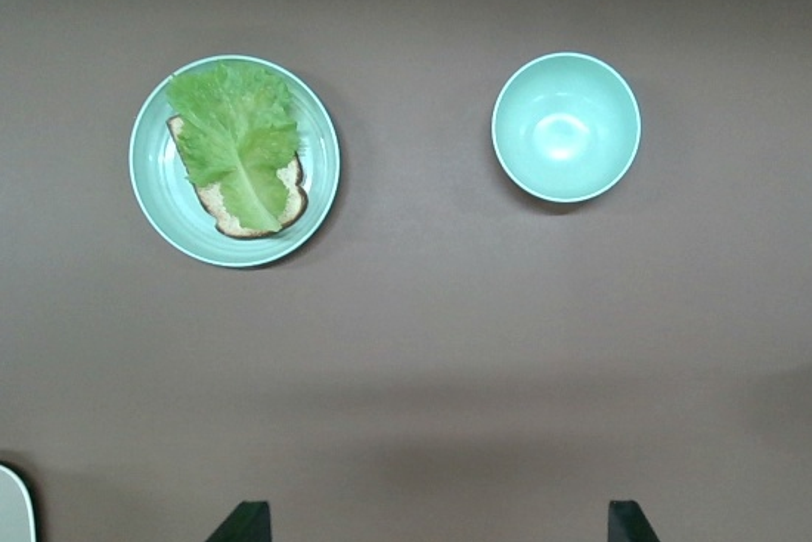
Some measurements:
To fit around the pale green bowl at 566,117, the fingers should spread 13.6 cm.
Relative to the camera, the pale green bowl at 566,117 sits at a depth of 55.5 cm.
